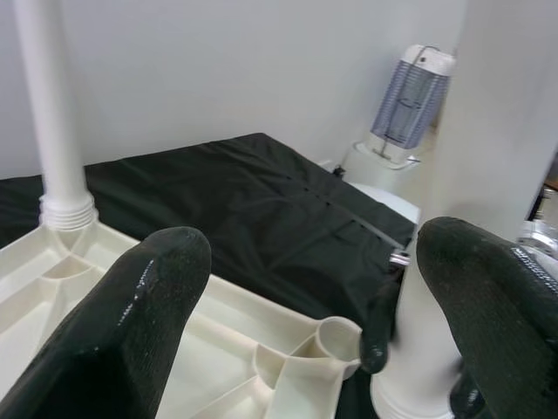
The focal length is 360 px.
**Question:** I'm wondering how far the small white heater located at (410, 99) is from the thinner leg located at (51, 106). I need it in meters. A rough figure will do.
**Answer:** 1.02 m.

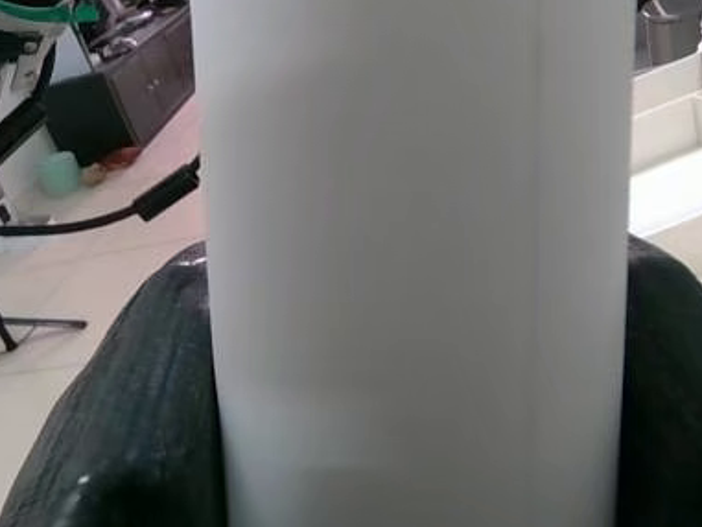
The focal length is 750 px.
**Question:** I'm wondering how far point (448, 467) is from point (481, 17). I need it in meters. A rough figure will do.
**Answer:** 0.03 m.

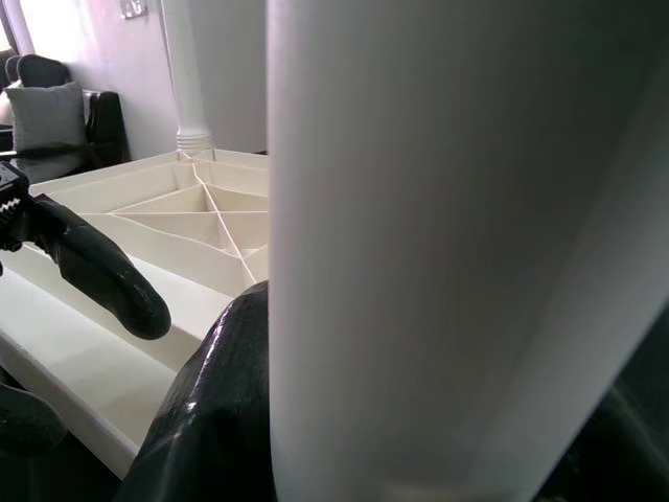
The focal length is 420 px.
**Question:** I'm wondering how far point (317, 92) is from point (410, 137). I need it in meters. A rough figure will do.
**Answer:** 0.01 m.

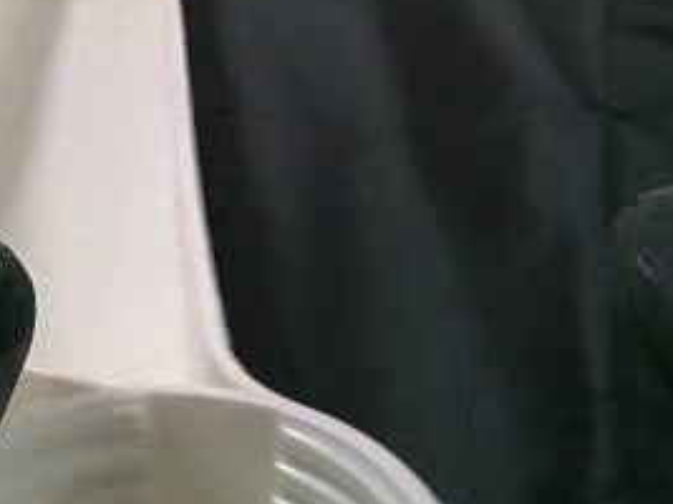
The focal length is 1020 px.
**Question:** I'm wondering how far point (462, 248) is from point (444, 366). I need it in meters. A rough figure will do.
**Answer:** 0.04 m.

